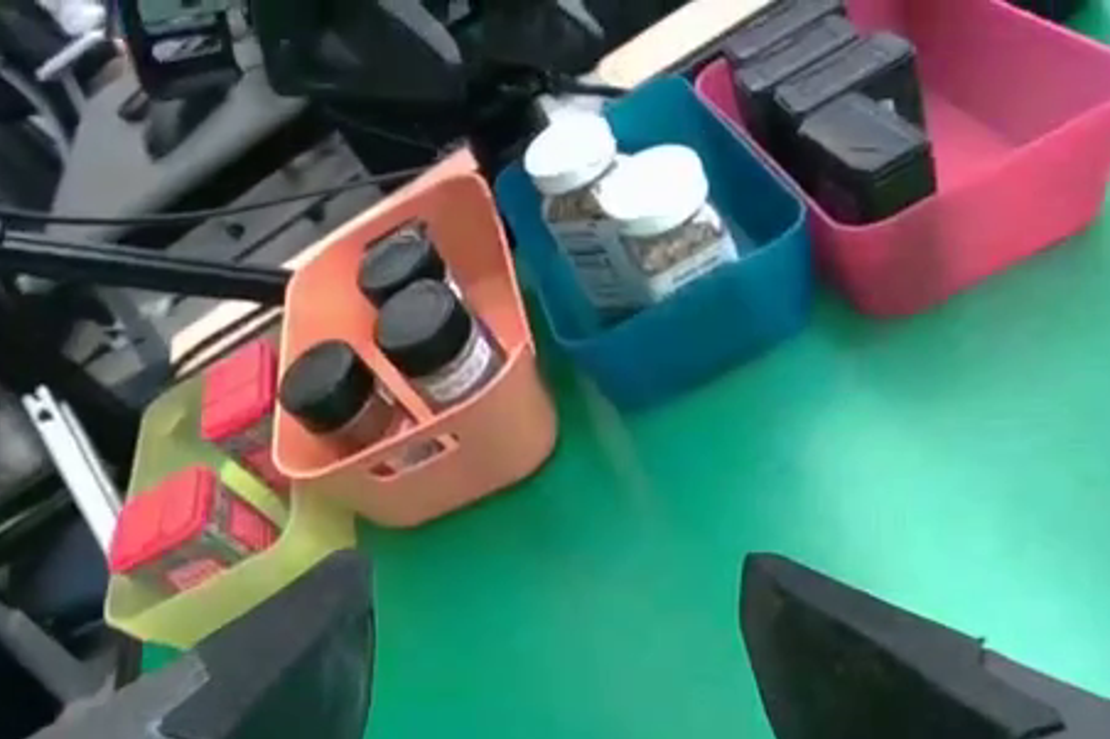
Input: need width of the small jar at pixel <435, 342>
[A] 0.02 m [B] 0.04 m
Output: [B]
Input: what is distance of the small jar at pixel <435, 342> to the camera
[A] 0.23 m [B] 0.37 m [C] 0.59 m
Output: [B]
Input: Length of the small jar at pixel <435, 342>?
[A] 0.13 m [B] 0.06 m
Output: [B]
